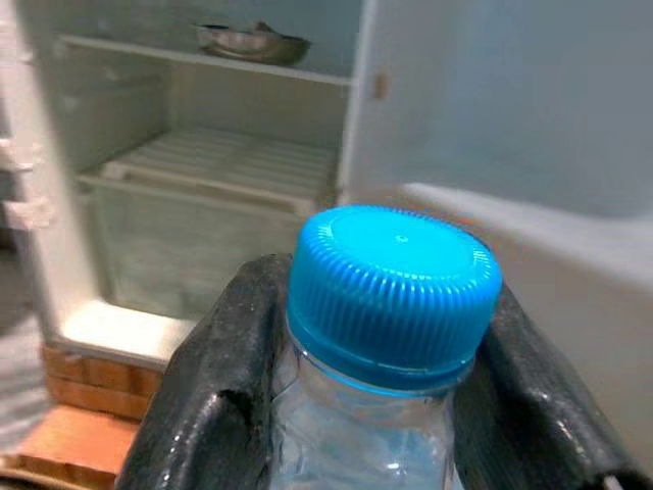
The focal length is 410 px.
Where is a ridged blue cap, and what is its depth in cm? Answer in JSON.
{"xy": [393, 293], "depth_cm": 5.6}
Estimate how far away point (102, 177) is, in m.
0.559
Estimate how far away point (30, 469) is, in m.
0.626
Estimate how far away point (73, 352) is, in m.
0.622
